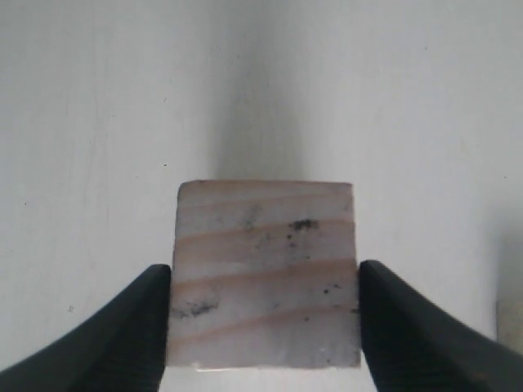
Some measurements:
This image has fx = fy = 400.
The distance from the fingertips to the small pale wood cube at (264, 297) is 17 mm.
